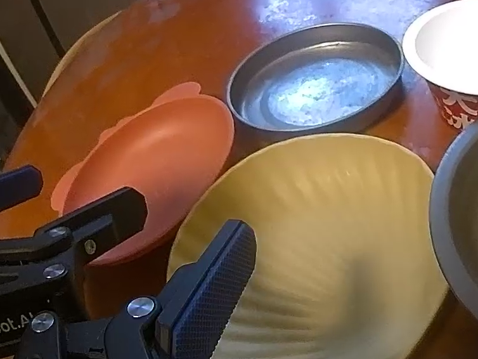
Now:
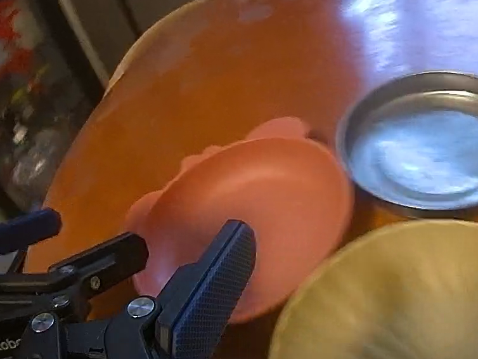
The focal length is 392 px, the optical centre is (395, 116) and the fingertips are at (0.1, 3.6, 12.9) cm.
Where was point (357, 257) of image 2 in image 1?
[237, 178]
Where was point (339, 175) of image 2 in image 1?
[227, 117]
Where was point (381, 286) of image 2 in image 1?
[261, 201]
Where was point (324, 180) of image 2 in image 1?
[214, 124]
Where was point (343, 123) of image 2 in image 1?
[232, 78]
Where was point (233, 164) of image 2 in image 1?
[140, 128]
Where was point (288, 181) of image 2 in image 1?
[184, 132]
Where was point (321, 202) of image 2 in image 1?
[210, 142]
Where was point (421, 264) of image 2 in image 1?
[297, 176]
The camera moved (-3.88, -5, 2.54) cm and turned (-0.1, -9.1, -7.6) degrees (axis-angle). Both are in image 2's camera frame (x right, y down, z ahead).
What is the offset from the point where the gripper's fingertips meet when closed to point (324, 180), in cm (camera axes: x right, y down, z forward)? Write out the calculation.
Match in image 1: (214, 124)
Lens distortion: large, but it has little effect on this depth
Without the rotation = (214, 124) rotated by (0.1, 9.1, 7.6) degrees = (285, 104)
Shift in y = 104 − 180 = -76 px
Pixels from centre = 104 − 116 = -12 px
Depth = (focal length × move down − pixels from centre × move ahead) ÷ shift = (392 × (-5) − (-12) × 2.54) ÷ (-76) = (-1960 − (-30.48)) ÷ (-76) = -1929.52 ÷ (-76) = 25.4 cm
Right of the camera = (x − centre x) × depth ÷ focal length = (324 − 395) × 25.4 ÷ 392 = -4.6 cm
Down from the camera = (y − centre y) × depth ÷ focal length = (180 − 116) × 25.4 ÷ 392 = 4.1 cm
From the fingertips = (right, down, depth) − fingertips = (-4.6, 4.1, 25.4) − (0.1, 3.6, 12.9) = (-4.7, 0.5, 12.5) cm
If I closed now, would that point be between the fingertips? no
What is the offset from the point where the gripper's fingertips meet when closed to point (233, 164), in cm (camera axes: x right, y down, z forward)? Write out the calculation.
Match in image 1: (140, 128)
Lens distortion: too large to triangulate
Depth by eye ≈ 26.9 cm
Right of the camera ≈ -11.9 cm
Down from the camera ≈ 3.5 cm
From the fingertips = (right, down, depth) − fingertips = (-11.9, 3.5, 26.9) − (0.1, 3.6, 12.9) = (-12.0, -0.1, 14.0) cm
If I closed now, would that point be between the fingertips? no
